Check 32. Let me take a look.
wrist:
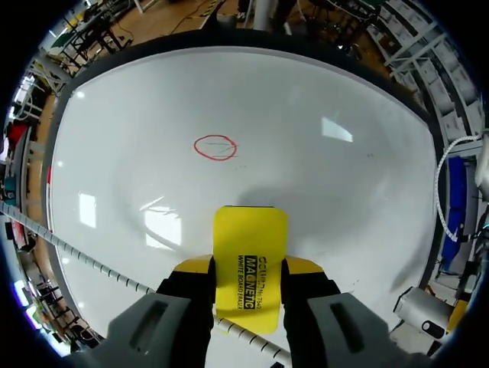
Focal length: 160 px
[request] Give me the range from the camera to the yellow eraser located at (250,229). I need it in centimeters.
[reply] 9.1 centimetres
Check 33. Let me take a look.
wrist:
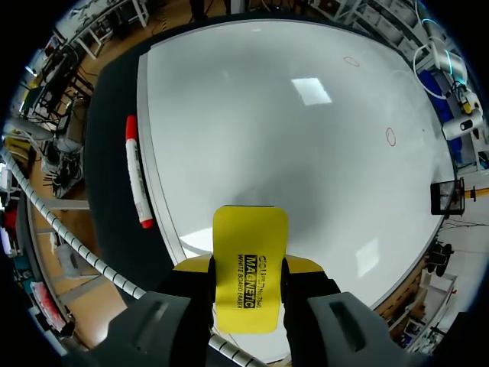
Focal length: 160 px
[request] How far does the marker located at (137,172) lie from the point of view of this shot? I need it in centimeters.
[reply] 15.2 centimetres
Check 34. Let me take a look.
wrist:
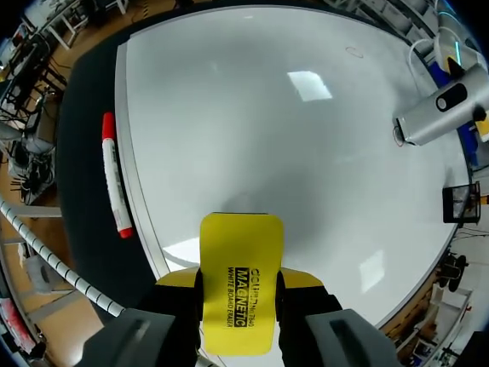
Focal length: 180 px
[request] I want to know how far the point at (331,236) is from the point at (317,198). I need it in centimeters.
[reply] 4.2 centimetres
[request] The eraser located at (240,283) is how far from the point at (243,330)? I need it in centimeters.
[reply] 3.5 centimetres
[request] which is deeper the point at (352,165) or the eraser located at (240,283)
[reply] The point at (352,165)
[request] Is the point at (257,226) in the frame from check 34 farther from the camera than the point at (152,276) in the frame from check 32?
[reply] No
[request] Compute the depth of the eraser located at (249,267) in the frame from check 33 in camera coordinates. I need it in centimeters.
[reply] 8.9 centimetres
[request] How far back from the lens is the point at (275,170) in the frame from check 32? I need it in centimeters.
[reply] 15.6 centimetres
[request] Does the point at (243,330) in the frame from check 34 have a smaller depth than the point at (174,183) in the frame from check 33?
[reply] Yes
